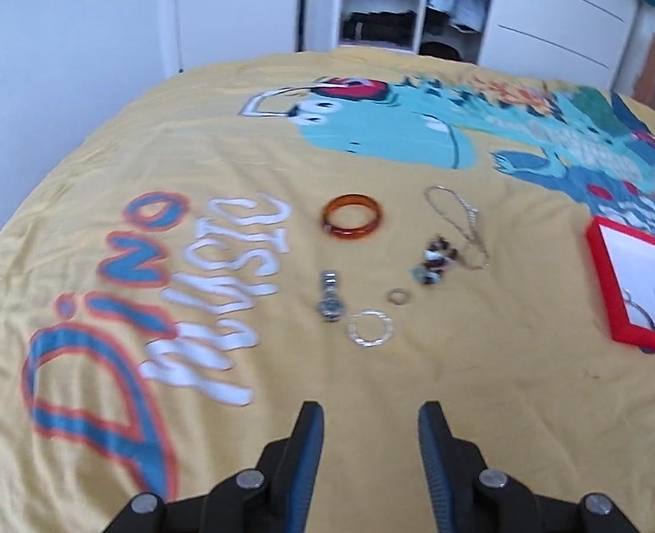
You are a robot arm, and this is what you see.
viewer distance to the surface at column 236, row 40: 1805mm
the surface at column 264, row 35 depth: 1752mm
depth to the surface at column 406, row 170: 527mm
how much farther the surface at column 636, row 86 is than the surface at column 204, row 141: 439mm
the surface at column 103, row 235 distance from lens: 430mm
